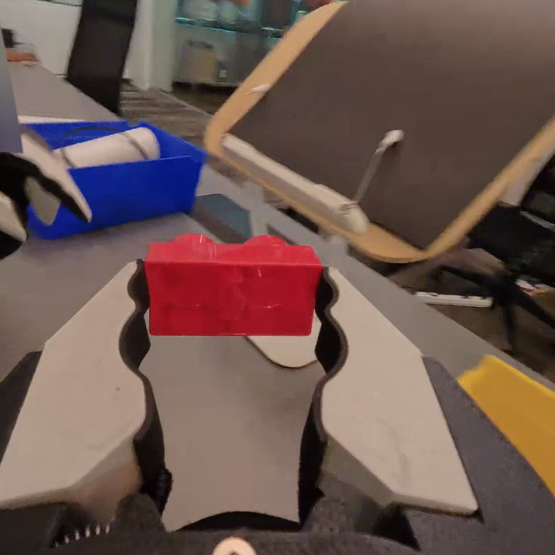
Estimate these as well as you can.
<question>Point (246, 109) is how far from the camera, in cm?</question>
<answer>47.6</answer>
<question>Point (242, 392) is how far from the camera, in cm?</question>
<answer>36.4</answer>
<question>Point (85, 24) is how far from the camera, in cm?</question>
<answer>164.7</answer>
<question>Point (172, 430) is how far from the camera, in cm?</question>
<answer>31.0</answer>
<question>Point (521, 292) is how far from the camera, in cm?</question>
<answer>180.4</answer>
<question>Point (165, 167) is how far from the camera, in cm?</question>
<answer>58.2</answer>
